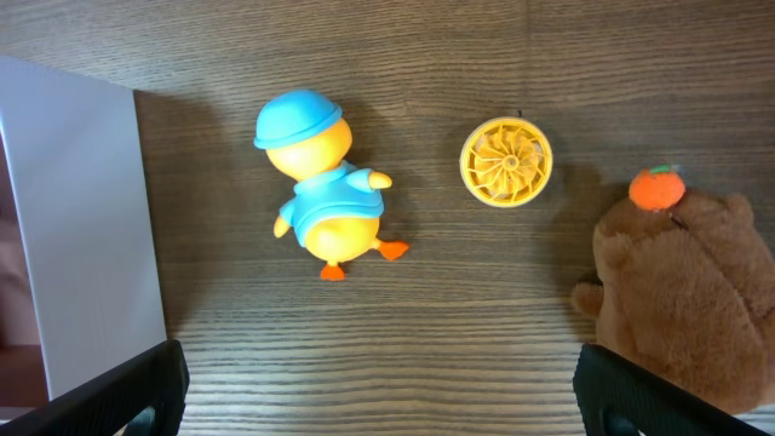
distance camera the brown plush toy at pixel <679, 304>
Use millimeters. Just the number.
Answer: 176
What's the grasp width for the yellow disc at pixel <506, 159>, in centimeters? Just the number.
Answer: 5.2
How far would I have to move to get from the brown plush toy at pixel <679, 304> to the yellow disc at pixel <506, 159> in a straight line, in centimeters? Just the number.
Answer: 10.6
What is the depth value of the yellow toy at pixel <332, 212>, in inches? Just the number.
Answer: 8.5
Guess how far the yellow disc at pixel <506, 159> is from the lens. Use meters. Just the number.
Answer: 0.218
